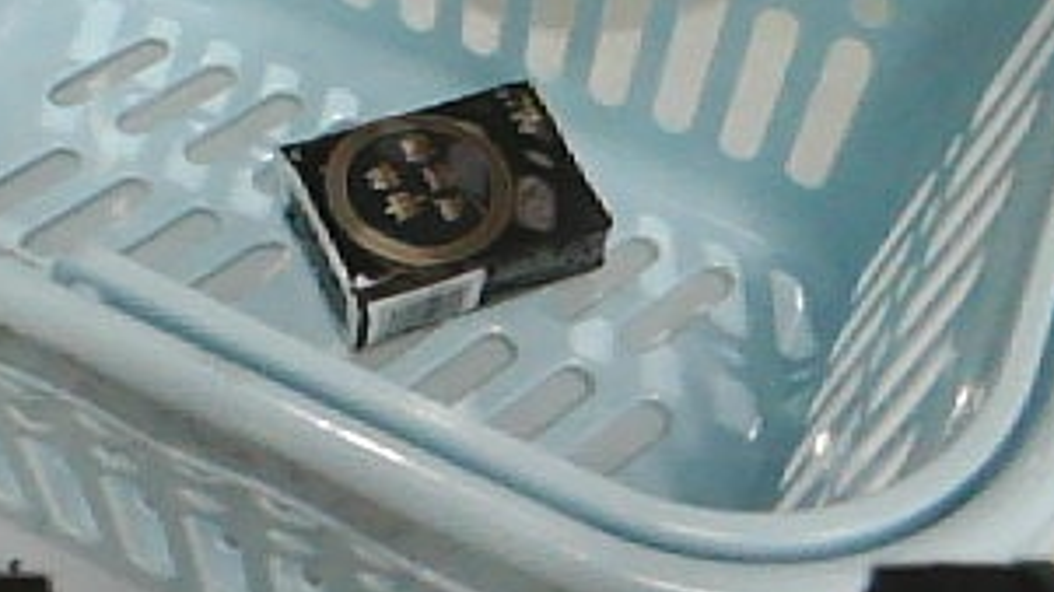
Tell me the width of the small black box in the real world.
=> Approx. 2.9 in
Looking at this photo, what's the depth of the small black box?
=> Approx. 17.3 in
